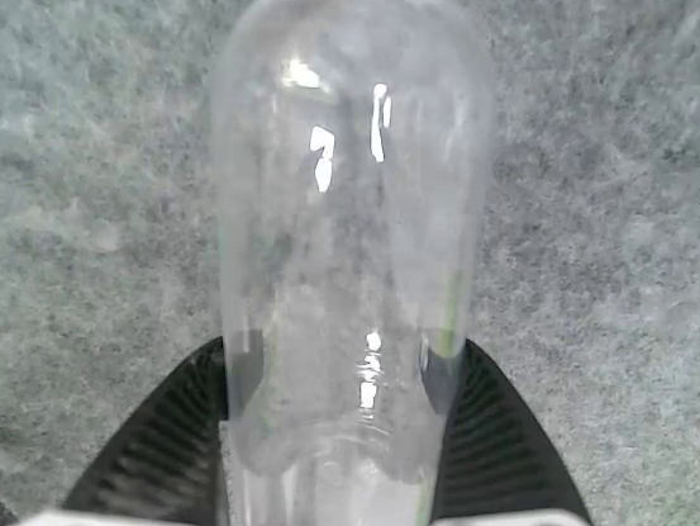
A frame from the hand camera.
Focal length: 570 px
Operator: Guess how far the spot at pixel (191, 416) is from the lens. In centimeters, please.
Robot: The spot at pixel (191, 416) appears at a camera distance of 10.1 cm.
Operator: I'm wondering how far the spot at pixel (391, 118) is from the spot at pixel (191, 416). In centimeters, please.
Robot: The distance from the spot at pixel (191, 416) to the spot at pixel (391, 118) is 7.3 cm.
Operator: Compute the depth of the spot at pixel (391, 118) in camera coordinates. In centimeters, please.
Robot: From the viewpoint of this photo, the spot at pixel (391, 118) is 12.5 cm away.
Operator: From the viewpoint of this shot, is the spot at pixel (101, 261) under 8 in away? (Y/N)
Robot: Y
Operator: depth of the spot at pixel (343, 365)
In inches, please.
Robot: The distance from the camera to the spot at pixel (343, 365) is 5.8 in.
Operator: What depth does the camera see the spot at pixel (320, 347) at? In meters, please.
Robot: The spot at pixel (320, 347) lies at roughly 0.144 m from the camera.
